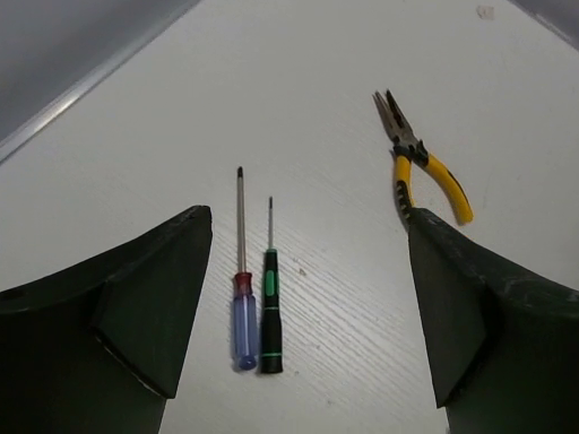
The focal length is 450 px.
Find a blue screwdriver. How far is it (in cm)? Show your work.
Pixel: (245, 306)
Edge pixels: (239, 167), (247, 369)
Span in the image = sqrt((247 - 239)^2 + (369 - 167)^2) = 202 px
Real span: about 17.0 cm
Distance from the camera = focal length * real span / span in the image = 450 * 17.0 / 202 = 37.9 cm
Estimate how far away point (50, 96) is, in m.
0.407
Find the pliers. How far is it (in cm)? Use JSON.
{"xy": [408, 150], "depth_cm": 45.7}
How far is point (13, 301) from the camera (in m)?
0.071
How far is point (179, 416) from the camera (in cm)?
32.0
